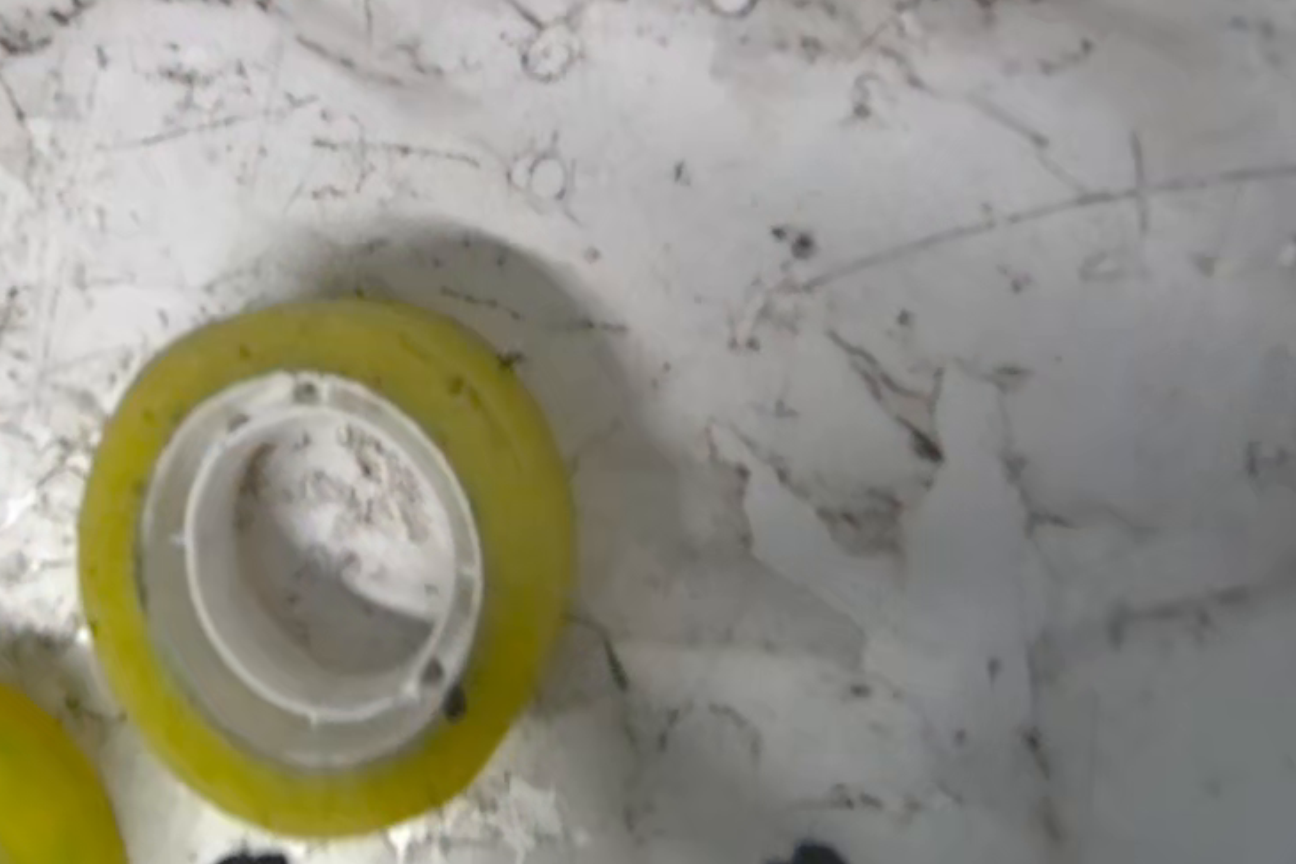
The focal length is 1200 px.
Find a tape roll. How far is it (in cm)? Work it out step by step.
Pixel: (324, 717)
Edge pixels: (80, 568), (572, 568)
Size in pixels = 572 - 80 = 492 px
Actual size ≈ 5.0 cm
Distance from the camera = focal length · actual size / size in pixels = 1200 · 5.0 / 492 = 12.2 cm
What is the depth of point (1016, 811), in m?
0.119
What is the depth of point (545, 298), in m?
0.130
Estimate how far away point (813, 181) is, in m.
0.124
